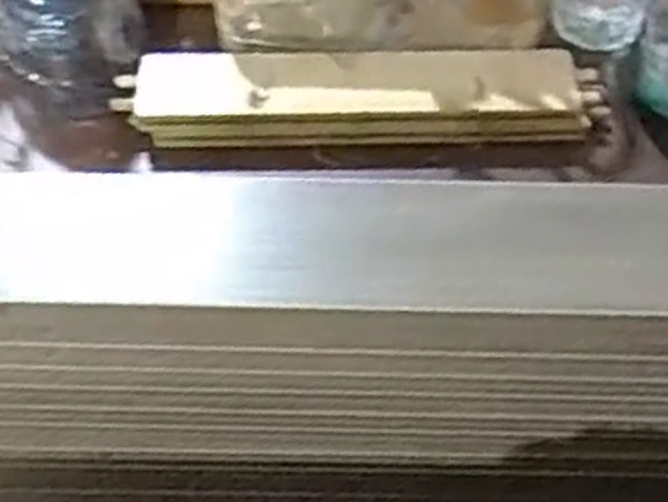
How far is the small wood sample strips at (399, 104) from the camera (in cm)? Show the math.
Edge pixels: (130, 101), (606, 97)
Real size ≈ 32.0 cm
Apparent size = sqrt((606 - 130)^2 + (101 - 97)^2) = 476 px
Focal length ≈ 1000 px
Depth = focal length * real size / apparent size = 1000 * 32.0 / 476 = 67.2 cm
